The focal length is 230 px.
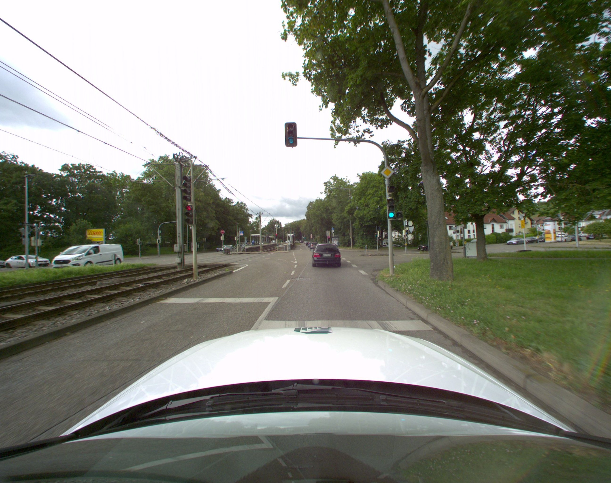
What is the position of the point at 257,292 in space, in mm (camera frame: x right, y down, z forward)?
(-1629, 1607, 7122)

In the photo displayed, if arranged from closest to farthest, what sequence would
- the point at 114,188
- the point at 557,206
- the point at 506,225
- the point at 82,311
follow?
the point at 82,311, the point at 557,206, the point at 114,188, the point at 506,225

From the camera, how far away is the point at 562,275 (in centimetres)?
696

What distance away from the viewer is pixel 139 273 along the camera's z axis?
14.7m

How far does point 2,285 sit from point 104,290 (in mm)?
4647

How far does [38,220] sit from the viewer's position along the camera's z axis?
37.9 metres

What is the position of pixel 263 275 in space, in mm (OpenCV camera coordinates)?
(-2207, 1652, 10833)

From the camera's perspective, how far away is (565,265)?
898 centimetres

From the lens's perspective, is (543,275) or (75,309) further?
(543,275)

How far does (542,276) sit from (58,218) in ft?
195

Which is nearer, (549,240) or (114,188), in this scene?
(549,240)

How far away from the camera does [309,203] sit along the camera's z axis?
2747 inches

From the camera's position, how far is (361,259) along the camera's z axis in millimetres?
19780

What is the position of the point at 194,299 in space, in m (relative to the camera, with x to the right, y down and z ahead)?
(-3.21, 1.65, 6.38)

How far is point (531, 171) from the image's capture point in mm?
10723

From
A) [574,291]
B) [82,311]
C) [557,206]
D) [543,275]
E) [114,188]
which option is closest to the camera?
[574,291]

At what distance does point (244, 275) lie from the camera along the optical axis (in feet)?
35.5

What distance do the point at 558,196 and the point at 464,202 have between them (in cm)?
280

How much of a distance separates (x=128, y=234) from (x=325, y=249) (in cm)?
4149

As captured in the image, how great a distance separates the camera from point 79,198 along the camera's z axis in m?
42.8

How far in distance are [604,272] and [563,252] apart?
835 centimetres

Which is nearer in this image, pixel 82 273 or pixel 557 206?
pixel 557 206

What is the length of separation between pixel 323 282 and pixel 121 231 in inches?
1775
